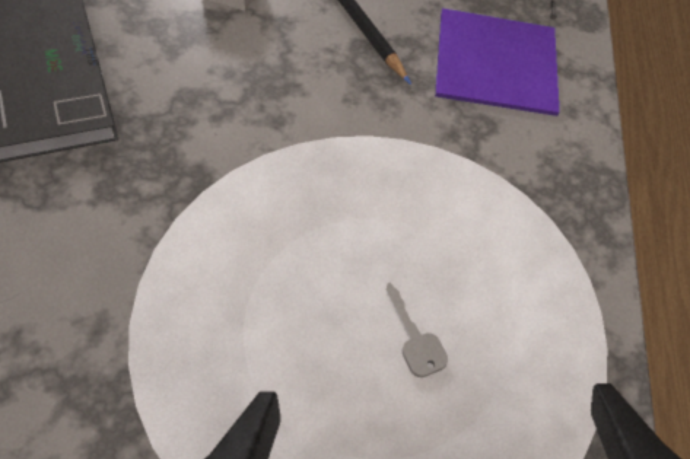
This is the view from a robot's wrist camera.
the plate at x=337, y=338 distance along gripper axis:
5.1 in
gripper tip distance to the pencil at x=361, y=19:
12.8 in
the tile at x=498, y=63 up/down from approach axis (gripper frame):
Up: 2.0 in
remaining stroke from the fingertips to the tile at x=498, y=63:
12.1 in
TCP to point x=340, y=263 along tool axis:
6.5 in
end effector tip to the key distance:
5.6 in
